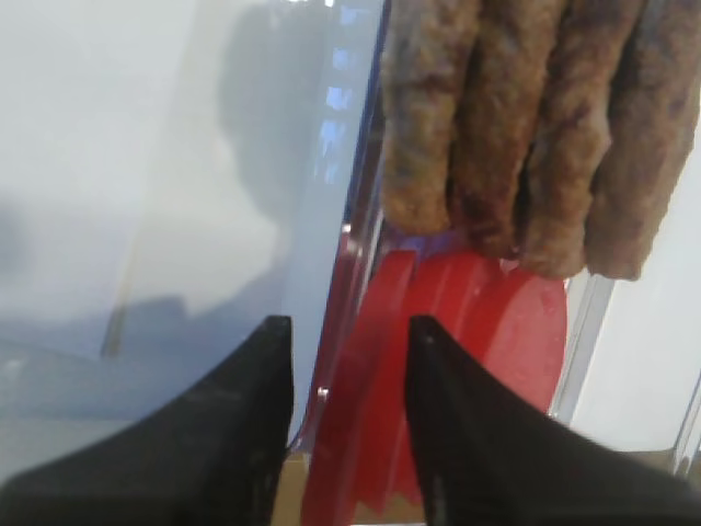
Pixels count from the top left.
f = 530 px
Query: Tell me the distance from the viewpoint to the point at <389, 217>. Use cm. Roughly is fine. Tell me briefly.
Result: The distance from the camera to the point at <389, 217> is 12cm.
Query: Tell me the distance from the viewpoint to the point at <237, 47>. Use cm. Roughly is fine. Tell me briefly.
Result: The distance from the camera to the point at <237, 47> is 16cm.
Query: Tell me the distance from the viewpoint to the point at <25, 448>. Use cm. Roughly is fine. Tell me briefly.
Result: The distance from the camera to the point at <25, 448> is 16cm.
Query: Tell me the distance from the viewpoint to the point at <127, 273>. Use cm. Roughly is fine. Tell me briefly.
Result: The distance from the camera to the point at <127, 273> is 16cm.
Query: Tell me the distance from the viewpoint to the point at <615, 376>. Use cm. Roughly is fine. Tell me briefly.
Result: The distance from the camera to the point at <615, 376> is 24cm.
Query: Tell me the distance from the viewpoint to the point at <513, 460>. Use cm. Roughly is fine. Tell me briefly.
Result: The distance from the camera to the point at <513, 460> is 6cm.
Query: Give me the direct distance from the point at <127, 273> to the point at <389, 217>. Use cm. Roughly is fine. Tell me briefly.
Result: The 3D distance between the point at <127, 273> and the point at <389, 217> comes to 9cm.
Query: How far do you reckon the point at <513, 460> is from the point at <612, 468> (cm)? Roughly is fine. Tell me briefly.
Result: Straight-line distance, the point at <513, 460> to the point at <612, 468>: 1cm.
